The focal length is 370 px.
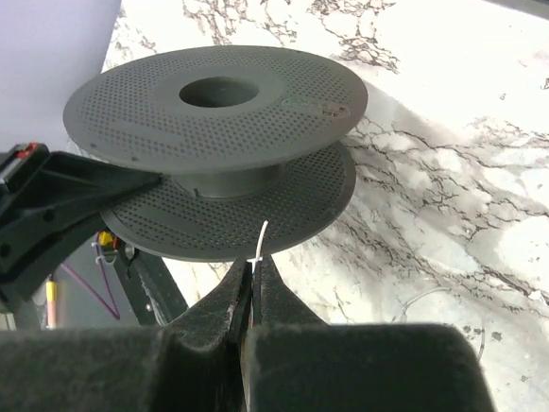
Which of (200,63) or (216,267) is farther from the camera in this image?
(216,267)

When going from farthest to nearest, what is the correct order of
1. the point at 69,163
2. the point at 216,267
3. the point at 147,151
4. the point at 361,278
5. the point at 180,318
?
the point at 216,267 → the point at 361,278 → the point at 69,163 → the point at 147,151 → the point at 180,318

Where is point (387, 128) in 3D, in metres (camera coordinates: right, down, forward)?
(0.093, -0.063, 0.304)

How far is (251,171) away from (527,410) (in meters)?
0.236

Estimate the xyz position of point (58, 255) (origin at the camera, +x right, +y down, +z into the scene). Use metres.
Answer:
(-0.143, 0.033, 0.243)

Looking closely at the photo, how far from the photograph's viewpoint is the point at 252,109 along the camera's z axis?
8.54 inches

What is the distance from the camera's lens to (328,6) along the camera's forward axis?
1.134 feet

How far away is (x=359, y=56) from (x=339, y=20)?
44 millimetres

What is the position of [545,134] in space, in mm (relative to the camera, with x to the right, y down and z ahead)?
(170, -45, 230)

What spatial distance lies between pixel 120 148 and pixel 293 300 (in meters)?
0.137

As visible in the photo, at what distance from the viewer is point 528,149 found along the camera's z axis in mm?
237

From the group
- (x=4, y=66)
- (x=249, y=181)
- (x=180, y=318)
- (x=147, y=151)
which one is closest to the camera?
(x=180, y=318)

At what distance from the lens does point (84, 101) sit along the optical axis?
23.1cm

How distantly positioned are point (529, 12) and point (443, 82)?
6.2 cm

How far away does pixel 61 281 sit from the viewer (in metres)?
0.861

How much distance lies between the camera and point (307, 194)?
0.824ft

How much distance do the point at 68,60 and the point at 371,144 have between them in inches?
26.26

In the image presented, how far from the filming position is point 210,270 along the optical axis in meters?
0.466

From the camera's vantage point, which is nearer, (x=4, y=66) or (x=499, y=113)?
(x=499, y=113)

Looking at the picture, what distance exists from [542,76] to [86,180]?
1.015 feet

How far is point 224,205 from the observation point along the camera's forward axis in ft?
0.808

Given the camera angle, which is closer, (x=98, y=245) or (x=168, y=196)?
(x=168, y=196)

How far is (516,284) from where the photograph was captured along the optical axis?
240 mm
